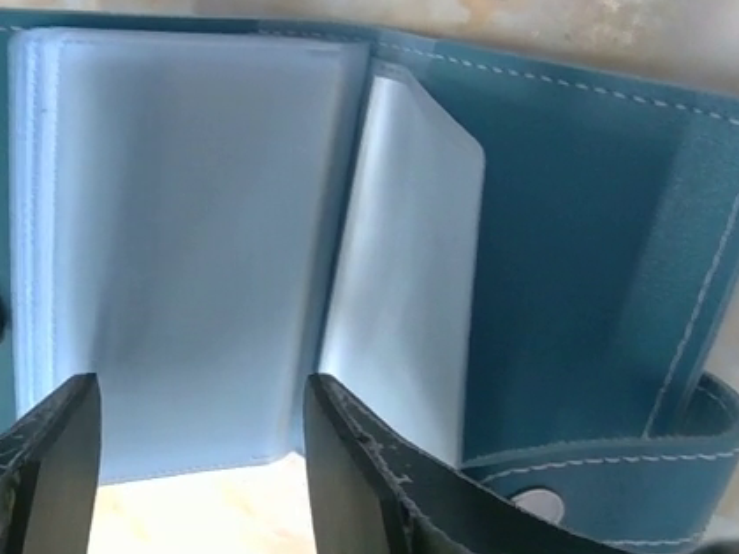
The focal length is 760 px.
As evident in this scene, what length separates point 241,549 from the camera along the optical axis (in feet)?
0.71

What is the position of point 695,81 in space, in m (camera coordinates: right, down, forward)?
(0.053, -0.032, 0.138)

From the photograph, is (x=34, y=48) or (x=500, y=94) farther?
(x=500, y=94)

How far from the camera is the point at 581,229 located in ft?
0.46

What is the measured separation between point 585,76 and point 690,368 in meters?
0.05

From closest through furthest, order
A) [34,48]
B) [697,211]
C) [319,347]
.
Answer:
1. [34,48]
2. [697,211]
3. [319,347]

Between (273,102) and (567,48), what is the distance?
53mm

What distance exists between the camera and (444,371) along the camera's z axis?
14.2cm

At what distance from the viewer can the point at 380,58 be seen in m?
0.15

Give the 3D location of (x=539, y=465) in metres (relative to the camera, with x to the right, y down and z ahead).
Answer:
(0.025, 0.028, 0.121)

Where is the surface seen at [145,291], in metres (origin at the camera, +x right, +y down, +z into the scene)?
(-0.042, 0.003, 0.137)

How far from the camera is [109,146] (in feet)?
0.41

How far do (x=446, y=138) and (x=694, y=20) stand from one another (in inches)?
1.69

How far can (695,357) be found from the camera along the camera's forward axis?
0.460 feet

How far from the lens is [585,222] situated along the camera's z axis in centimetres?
14.0

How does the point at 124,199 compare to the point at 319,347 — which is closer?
the point at 124,199

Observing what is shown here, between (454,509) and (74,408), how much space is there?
0.201ft

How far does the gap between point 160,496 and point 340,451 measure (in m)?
0.14

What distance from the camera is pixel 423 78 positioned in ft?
0.48

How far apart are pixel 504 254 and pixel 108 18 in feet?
0.27

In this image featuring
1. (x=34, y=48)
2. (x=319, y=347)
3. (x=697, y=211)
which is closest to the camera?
(x=34, y=48)

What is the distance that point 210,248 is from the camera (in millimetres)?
140

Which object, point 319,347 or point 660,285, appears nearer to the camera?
point 660,285
